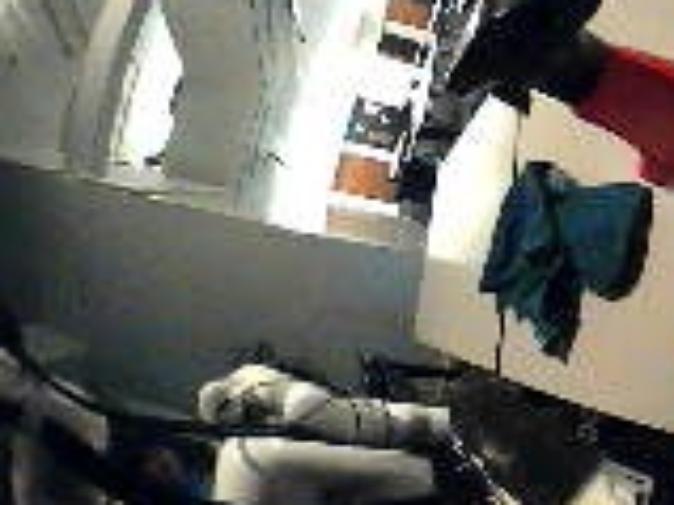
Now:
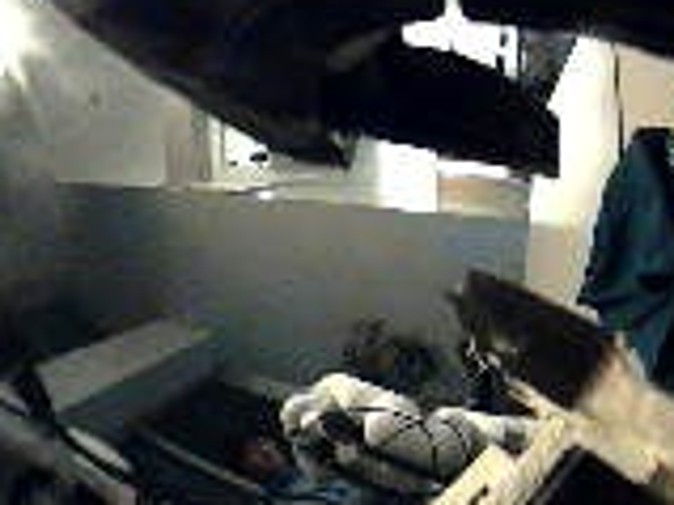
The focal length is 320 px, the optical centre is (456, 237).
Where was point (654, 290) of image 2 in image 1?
[537, 266]
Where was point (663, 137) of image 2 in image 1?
[546, 167]
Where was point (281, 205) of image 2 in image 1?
[178, 211]
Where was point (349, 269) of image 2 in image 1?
[239, 287]
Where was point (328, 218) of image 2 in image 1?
[223, 231]
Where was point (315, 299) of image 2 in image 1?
[201, 316]
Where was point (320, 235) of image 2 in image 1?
[212, 248]
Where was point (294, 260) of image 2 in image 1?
[183, 273]
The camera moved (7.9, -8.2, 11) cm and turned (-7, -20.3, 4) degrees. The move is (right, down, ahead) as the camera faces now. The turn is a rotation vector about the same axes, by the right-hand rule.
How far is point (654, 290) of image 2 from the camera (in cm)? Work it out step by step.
In image 1: (537, 266)
Lens distortion: too large to triangulate
Estimated depth ≈ 30.6 cm
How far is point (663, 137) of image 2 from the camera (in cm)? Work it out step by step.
In image 1: (546, 167)
Lens distortion: too large to triangulate
Estimated depth ≈ 31.0 cm
